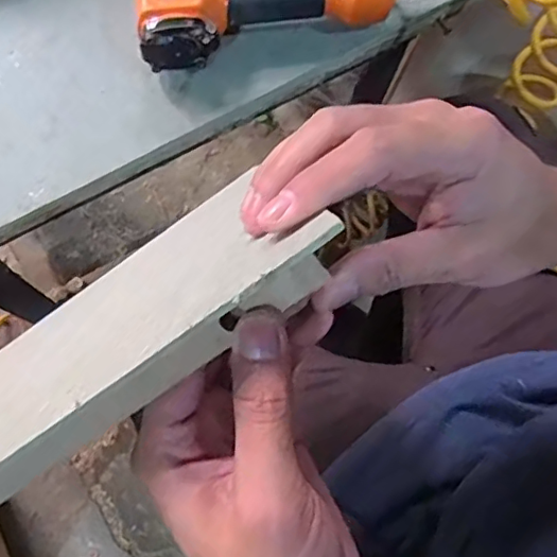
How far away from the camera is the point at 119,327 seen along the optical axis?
0.752ft

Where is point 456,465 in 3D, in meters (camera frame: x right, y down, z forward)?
(0.120, 0.128, 0.427)

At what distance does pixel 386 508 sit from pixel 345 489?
0.029 metres

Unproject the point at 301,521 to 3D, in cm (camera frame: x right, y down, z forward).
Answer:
(0.6, 7.2, 18.0)

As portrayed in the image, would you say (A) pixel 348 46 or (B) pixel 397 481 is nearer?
(B) pixel 397 481

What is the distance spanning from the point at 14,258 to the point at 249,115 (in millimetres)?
495

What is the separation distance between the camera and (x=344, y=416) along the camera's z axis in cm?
46.1

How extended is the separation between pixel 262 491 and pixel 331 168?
10.1 centimetres

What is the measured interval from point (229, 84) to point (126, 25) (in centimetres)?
10.0

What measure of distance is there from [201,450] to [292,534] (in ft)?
0.136

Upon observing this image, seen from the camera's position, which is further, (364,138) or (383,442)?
(383,442)

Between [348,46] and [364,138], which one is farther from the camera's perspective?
[348,46]

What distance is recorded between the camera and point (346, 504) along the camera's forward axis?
1.350 ft

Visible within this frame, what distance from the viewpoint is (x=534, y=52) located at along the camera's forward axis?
64.3 cm

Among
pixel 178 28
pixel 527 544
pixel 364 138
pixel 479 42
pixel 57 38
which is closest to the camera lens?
pixel 364 138

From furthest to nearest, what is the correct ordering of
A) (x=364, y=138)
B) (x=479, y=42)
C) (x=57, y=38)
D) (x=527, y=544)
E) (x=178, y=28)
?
(x=479, y=42)
(x=57, y=38)
(x=178, y=28)
(x=527, y=544)
(x=364, y=138)

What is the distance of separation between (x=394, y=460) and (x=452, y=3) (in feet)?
1.235

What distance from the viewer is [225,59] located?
473 mm

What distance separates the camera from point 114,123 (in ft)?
1.500

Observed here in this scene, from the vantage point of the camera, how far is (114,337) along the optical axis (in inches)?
8.68

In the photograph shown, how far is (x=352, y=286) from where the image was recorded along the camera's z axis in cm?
21.4

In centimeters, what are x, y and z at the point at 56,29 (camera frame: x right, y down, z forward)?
(-18.7, -21.0, 47.4)

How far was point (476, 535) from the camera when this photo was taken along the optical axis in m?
0.353
